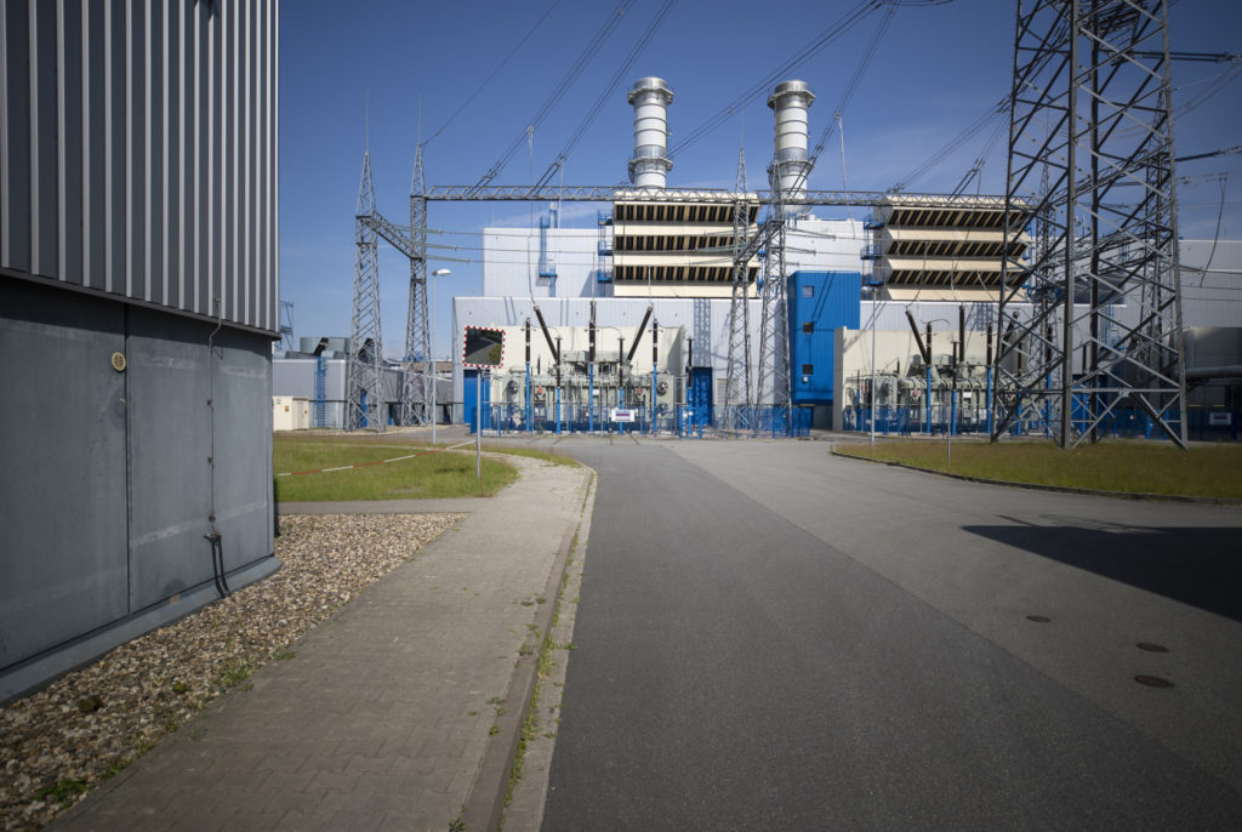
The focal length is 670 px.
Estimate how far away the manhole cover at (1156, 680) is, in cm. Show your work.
Edges: (1133, 678), (1174, 684)
Actual span ≈ 25.9 cm
Apparent span = sqrt((1174 - 1133)^2 + (684 - 678)^2) = 41 px
Depth = focal length * actual span / apparent span = 670 * 25.9 / 41 = 423.2 cm
